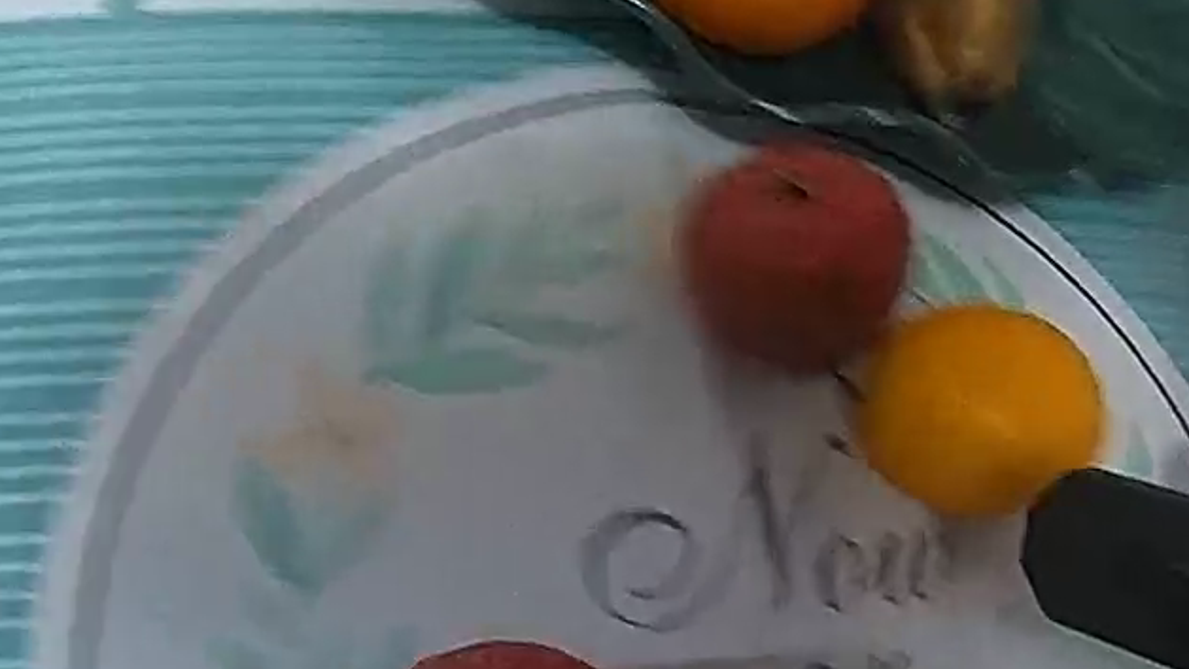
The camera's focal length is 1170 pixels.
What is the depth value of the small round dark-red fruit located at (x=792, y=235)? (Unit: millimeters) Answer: Its depth is about 151 millimeters.
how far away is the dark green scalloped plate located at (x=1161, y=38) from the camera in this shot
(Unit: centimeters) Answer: It's 21.0 centimeters away.
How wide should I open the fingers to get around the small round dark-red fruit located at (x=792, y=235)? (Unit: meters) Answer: About 0.032 meters, judging by the image.
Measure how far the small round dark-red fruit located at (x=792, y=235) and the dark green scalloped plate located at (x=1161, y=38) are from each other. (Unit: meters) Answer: I'd say 0.135 meters.
